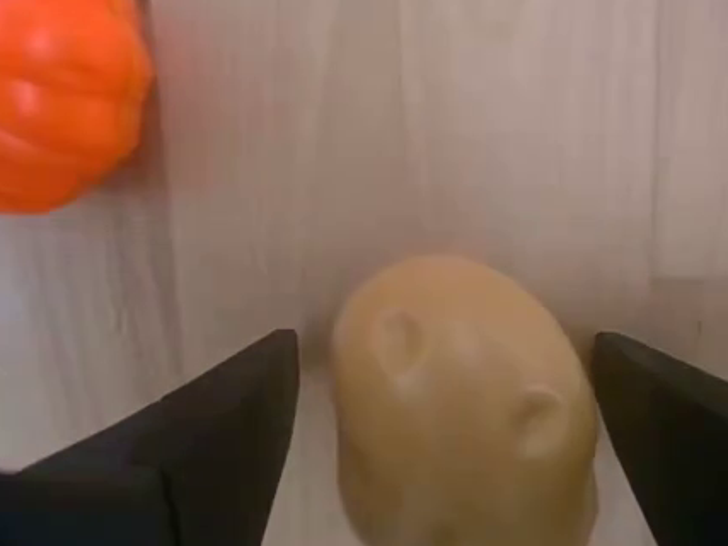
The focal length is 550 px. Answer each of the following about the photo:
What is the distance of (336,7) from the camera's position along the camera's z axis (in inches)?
4.37

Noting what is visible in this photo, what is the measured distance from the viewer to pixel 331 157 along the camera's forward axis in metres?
0.114

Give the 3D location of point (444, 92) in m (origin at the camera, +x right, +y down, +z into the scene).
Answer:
(0.016, -0.036, 0.110)

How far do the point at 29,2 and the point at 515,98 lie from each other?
0.082 meters

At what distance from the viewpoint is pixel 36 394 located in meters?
0.129

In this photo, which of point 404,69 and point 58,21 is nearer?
point 58,21

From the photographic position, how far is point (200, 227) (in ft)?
0.393

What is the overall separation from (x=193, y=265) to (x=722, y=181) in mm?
109

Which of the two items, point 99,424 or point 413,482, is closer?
point 413,482

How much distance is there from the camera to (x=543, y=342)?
92mm

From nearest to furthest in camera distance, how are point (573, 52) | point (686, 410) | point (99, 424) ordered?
1. point (686, 410)
2. point (573, 52)
3. point (99, 424)

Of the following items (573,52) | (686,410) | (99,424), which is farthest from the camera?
(99,424)

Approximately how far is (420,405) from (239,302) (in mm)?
49

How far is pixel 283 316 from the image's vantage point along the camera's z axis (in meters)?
0.119

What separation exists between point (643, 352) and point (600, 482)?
36 mm

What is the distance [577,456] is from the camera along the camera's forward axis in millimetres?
88

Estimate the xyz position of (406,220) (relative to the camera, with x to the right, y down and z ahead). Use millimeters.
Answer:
(9, -11, 113)

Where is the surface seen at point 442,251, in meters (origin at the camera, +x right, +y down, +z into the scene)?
(0.016, -0.004, 0.113)

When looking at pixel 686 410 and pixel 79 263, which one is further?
pixel 79 263

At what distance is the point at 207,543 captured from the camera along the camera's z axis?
0.067m

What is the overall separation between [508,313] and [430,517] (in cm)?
3.6

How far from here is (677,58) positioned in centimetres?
10.3

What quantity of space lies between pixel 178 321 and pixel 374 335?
0.050 meters
